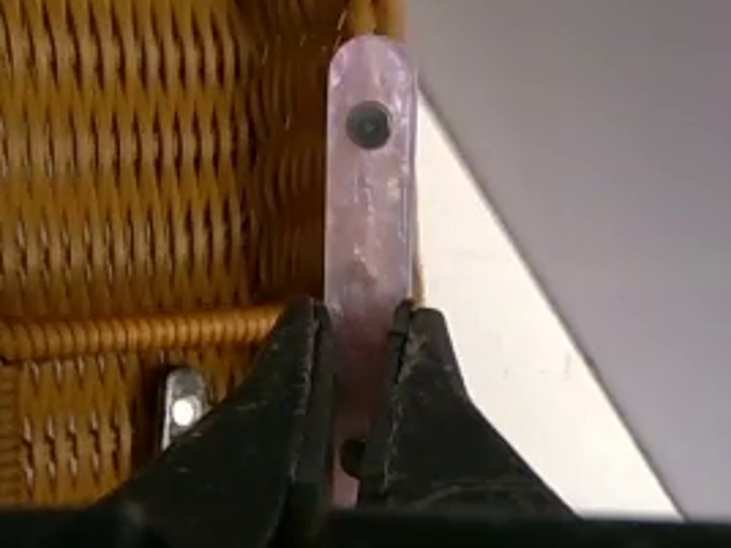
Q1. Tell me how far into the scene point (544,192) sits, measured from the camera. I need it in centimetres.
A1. 35.9

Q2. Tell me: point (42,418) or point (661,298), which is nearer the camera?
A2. point (42,418)

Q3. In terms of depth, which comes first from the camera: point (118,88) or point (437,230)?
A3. point (118,88)

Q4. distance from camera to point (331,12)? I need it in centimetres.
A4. 27.5

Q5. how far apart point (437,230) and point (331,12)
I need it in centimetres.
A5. 10.8

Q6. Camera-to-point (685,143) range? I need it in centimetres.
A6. 30.7

